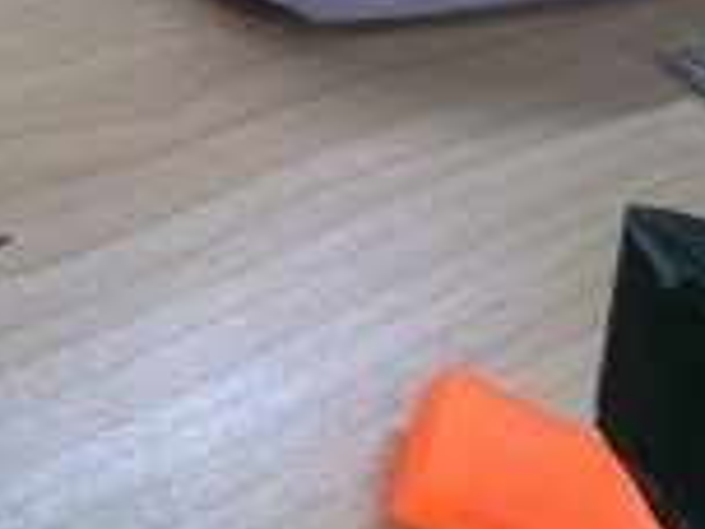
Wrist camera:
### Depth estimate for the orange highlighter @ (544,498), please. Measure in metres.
About 0.141 m.

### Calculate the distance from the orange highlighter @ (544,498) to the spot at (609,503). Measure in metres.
Approximately 0.010 m.

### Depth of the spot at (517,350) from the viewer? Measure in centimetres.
Maybe 17.7 cm.

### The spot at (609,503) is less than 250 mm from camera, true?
Yes.

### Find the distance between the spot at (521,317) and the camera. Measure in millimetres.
182 mm or so.

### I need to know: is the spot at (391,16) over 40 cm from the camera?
No.

